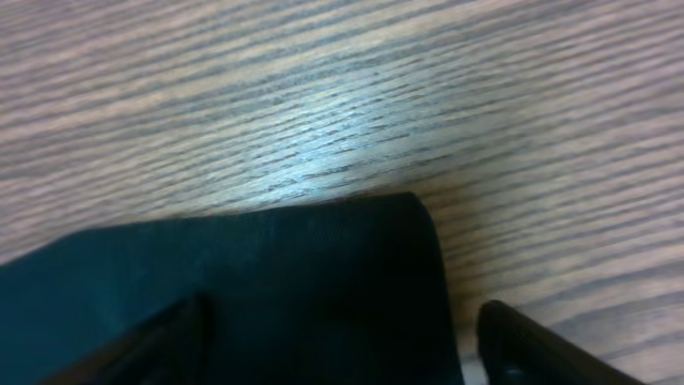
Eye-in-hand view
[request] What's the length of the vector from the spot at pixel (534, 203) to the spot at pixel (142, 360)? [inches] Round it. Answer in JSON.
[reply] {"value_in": 4}
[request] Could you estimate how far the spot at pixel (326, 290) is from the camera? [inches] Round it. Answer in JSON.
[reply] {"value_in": 4}
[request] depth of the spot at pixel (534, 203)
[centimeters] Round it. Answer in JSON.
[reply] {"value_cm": 10}
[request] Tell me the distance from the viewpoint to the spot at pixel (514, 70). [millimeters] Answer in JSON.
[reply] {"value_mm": 105}
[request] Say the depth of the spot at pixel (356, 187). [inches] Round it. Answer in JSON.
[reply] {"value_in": 4}
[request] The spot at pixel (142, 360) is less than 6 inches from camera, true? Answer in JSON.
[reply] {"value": true}
